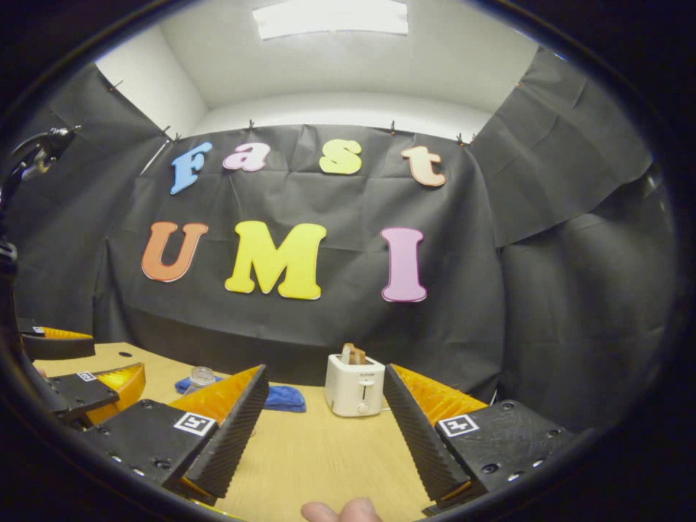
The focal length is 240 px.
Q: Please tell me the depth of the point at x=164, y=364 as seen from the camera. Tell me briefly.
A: From the lens, the point at x=164, y=364 is about 0.55m away.
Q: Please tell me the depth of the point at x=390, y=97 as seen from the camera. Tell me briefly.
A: From the lens, the point at x=390, y=97 is about 2.16m away.
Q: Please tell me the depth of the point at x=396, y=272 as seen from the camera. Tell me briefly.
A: From the lens, the point at x=396, y=272 is about 0.79m away.
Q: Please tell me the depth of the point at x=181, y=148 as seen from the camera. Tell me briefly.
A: From the lens, the point at x=181, y=148 is about 1.10m away.
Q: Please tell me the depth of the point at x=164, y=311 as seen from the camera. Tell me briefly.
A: From the lens, the point at x=164, y=311 is about 0.68m away.
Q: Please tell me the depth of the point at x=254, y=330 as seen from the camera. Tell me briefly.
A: From the lens, the point at x=254, y=330 is about 0.70m away.
